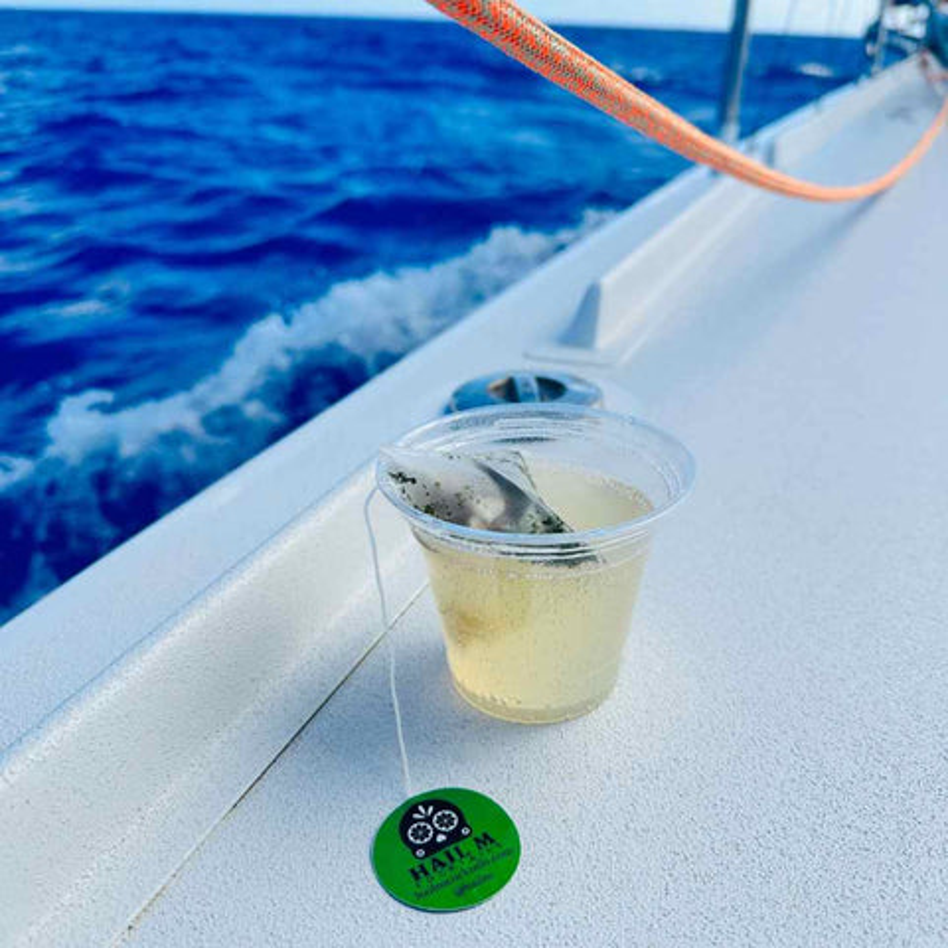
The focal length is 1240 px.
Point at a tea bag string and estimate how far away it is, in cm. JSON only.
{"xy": [388, 646], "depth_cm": 38.3}
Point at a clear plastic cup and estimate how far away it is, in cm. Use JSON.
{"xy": [548, 579], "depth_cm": 33.0}
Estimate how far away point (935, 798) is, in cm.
33.4
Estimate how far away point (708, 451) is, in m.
0.513
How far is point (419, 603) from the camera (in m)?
0.409
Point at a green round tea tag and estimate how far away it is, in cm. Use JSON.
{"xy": [445, 850], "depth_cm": 32.3}
